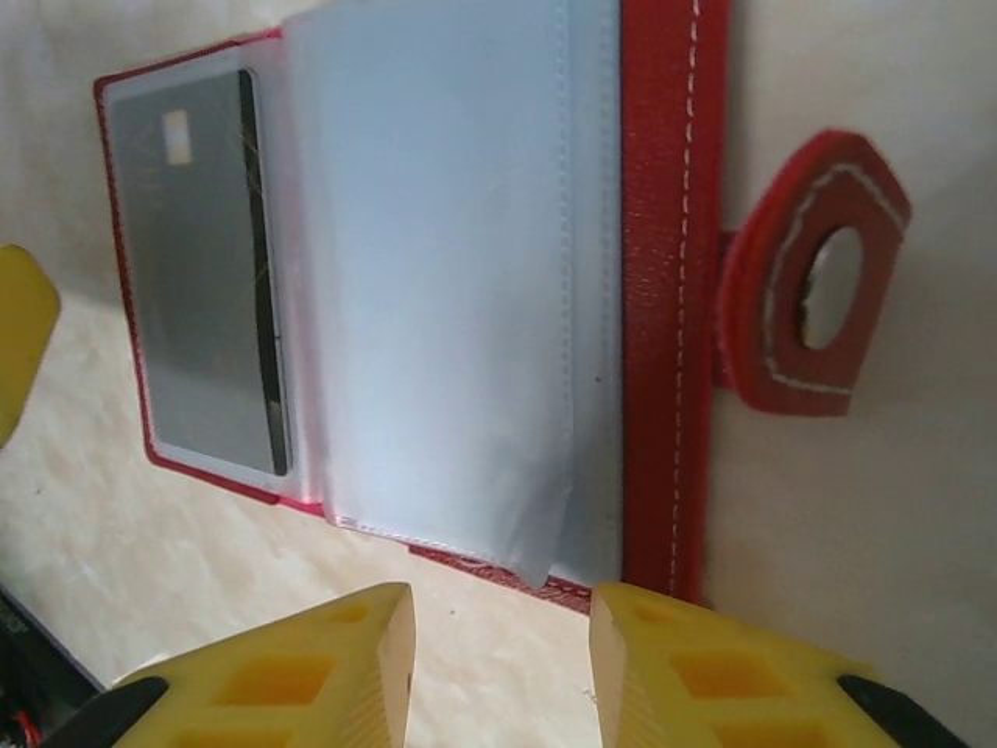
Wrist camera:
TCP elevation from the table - 20mm
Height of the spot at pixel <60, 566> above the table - 0mm
